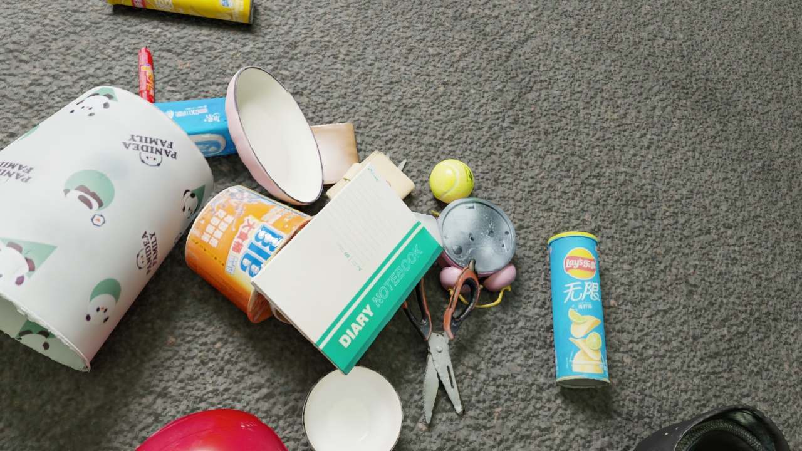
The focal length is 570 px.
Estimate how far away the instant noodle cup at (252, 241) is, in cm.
70.8
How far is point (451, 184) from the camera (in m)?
0.823
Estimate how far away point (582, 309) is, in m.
0.776
